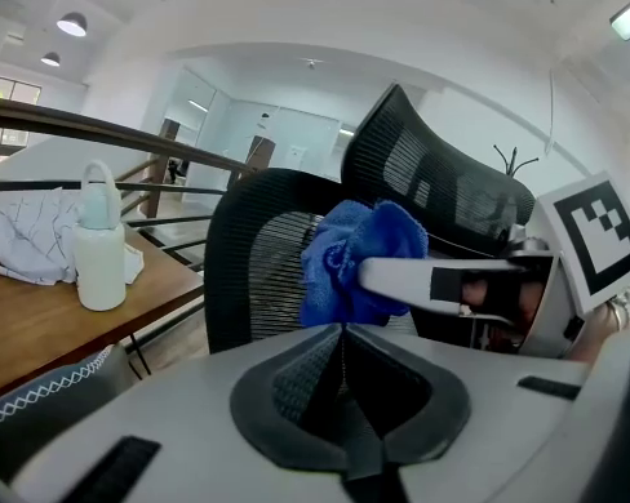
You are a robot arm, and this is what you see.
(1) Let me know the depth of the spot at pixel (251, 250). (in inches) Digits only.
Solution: 6.8
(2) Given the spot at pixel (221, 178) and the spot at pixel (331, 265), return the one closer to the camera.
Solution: spot at pixel (331, 265)
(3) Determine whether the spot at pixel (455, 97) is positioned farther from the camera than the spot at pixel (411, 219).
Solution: yes
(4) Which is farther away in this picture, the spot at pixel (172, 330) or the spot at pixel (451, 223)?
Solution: spot at pixel (172, 330)
